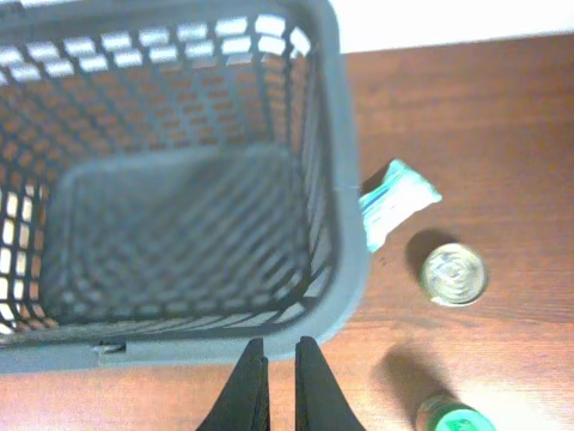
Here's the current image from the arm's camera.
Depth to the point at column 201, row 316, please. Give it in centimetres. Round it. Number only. 49
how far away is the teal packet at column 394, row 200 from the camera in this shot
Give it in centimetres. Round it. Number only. 50
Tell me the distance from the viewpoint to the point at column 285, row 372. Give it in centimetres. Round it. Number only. 49
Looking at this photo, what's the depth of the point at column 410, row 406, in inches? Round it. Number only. 18
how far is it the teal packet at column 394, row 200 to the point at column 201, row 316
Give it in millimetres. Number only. 288
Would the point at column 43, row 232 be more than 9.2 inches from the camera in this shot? yes
